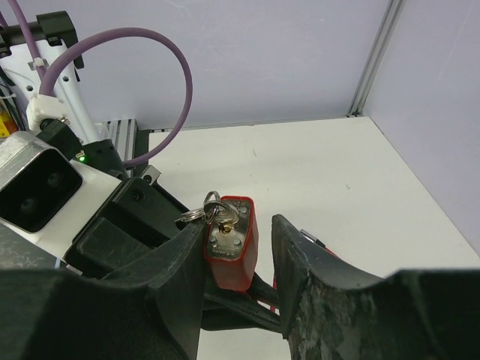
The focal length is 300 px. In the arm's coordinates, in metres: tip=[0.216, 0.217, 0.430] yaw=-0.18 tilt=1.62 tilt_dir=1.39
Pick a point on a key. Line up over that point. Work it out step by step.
Key: at (225, 212)
Going straight down, the gripper lands at: (241, 220)
Offset right in the picture: about -0.008 m
Offset up in the picture: about -0.010 m (as if seen from straight overhead; perspective puts the point's pixel above the landing spot)
Picture right, in the arm's axes = (cos(yaw), sin(yaw)) = (cos(-0.18), sin(-0.18)) = (0.984, -0.179)
Picture up, in the arm's axes = (-sin(yaw), cos(yaw)) = (0.179, 0.984)
Move = offset right * picture right + offset up * picture up = -0.008 * (0.984, -0.179) + (-0.010) * (0.179, 0.984) = (-0.010, -0.008) m
Goal = tip + move = (0.216, 0.217) + (-0.010, -0.008) = (0.206, 0.209) m
Length of the move = sqrt((-0.010)^2 + (-0.008)^2) = 0.013 m
Lined up already (within 0.02 m)? 0.013 < 0.02, so yes
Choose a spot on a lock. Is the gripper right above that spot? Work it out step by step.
Lock: at (229, 244)
Going straight down, the gripper lands at: (241, 220)
Offset right in the picture: about -0.006 m
Offset up in the picture: about -0.023 m
Picture right, in the arm's axes = (cos(yaw), sin(yaw)) = (cos(-0.18), sin(-0.18)) = (0.984, -0.179)
Picture up, in the arm's axes = (-sin(yaw), cos(yaw)) = (0.179, 0.984)
Move = offset right * picture right + offset up * picture up = -0.006 * (0.984, -0.179) + (-0.023) * (0.179, 0.984) = (-0.010, -0.022) m
Goal = tip + move = (0.216, 0.217) + (-0.010, -0.022) = (0.206, 0.195) m
Length of the move = sqrt((-0.010)^2 + (-0.022)^2) = 0.024 m
Lined up (within 0.02 m)? 0.024 >= 0.02, so no
